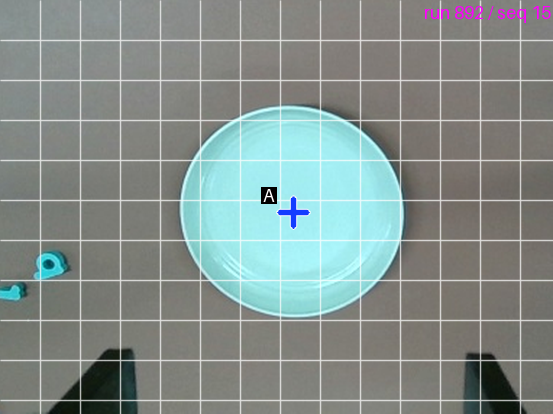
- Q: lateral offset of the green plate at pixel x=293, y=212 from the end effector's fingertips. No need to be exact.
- left by 3 cm
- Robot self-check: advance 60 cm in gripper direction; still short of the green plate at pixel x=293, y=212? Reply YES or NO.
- NO
